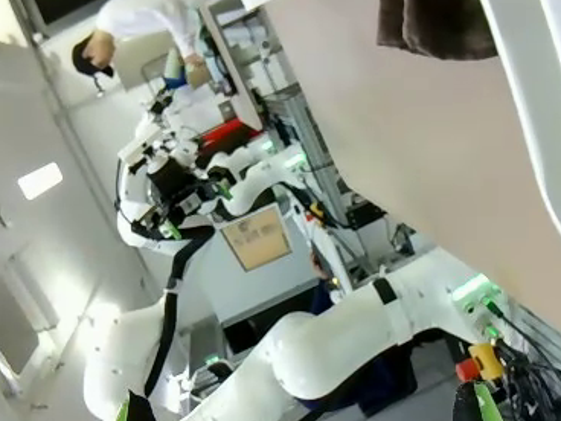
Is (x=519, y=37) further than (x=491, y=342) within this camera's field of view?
No

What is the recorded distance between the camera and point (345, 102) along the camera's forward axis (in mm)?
757

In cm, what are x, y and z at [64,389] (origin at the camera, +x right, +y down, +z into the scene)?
(-135.8, 111.3, 319.1)

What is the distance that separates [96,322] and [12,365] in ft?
4.743

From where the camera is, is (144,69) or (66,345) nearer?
(66,345)

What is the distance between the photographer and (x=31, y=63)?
211.98 inches

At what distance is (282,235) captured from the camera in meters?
3.400

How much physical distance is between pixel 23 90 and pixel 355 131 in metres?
5.000

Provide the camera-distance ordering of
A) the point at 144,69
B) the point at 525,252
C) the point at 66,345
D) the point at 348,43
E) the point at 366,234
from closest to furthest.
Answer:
the point at 525,252 → the point at 348,43 → the point at 366,234 → the point at 66,345 → the point at 144,69

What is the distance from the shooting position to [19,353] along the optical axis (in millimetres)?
2897

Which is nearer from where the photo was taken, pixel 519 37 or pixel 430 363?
pixel 519 37

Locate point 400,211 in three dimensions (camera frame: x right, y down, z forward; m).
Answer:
(0.159, 0.000, 0.731)

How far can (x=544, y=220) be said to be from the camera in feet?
1.161

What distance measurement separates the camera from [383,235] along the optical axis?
8.069 ft

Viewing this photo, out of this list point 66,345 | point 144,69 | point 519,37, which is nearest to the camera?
point 519,37

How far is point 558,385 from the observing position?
29.45 inches

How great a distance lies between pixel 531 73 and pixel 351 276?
88.98 inches

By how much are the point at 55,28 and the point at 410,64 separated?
5.765 meters

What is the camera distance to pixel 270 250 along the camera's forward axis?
11.321 feet

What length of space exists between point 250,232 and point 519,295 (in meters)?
2.918

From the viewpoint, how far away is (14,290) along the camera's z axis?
319.1 centimetres

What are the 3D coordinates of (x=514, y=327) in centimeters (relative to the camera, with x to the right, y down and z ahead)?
(37.2, 18.2, 81.7)

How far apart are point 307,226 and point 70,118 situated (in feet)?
11.923
